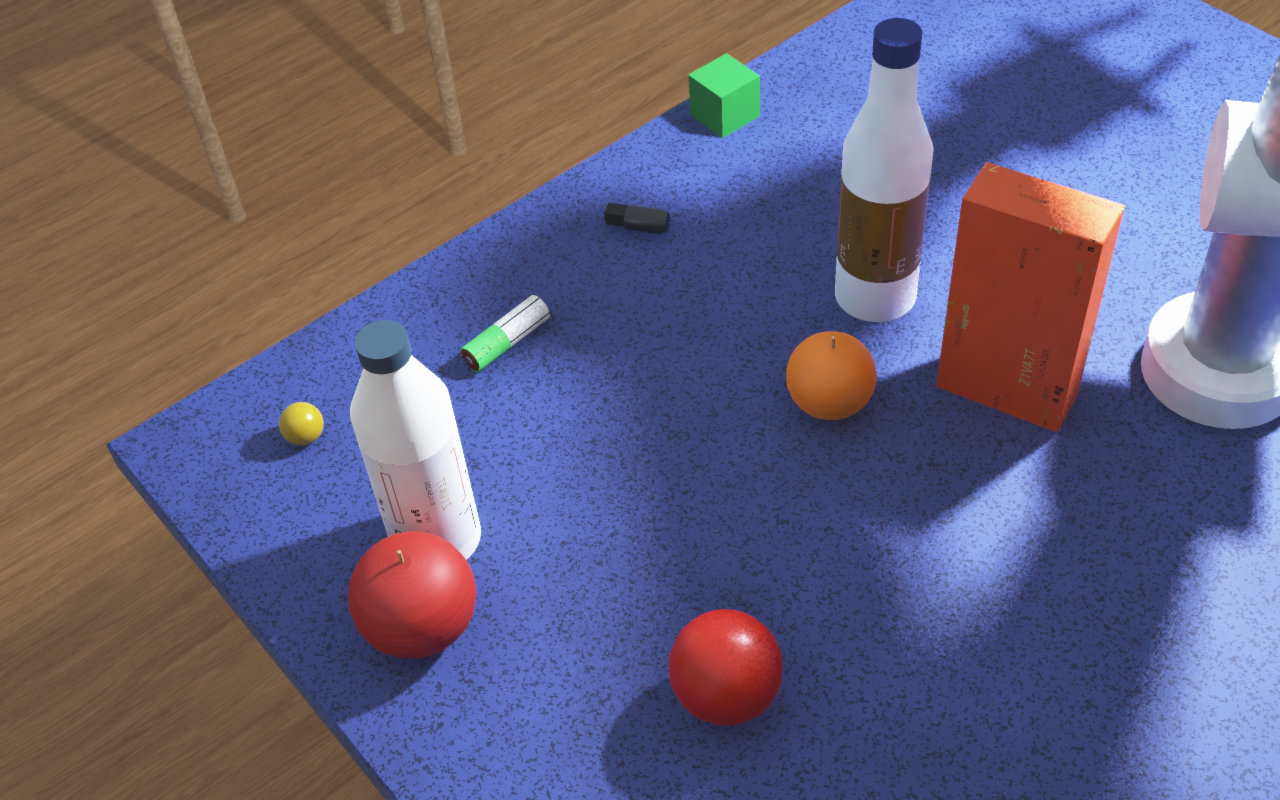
estimated depth of the surface at x=812, y=159 = 1211 mm
estimated depth of the surface at x=1093, y=351 = 1060 mm
estimated depth of the bottle located at x=885, y=183 = 991 mm
estimated depth of the ball located at x=301, y=423 = 1025 mm
estimated depth of the battery located at x=505, y=333 = 1080 mm
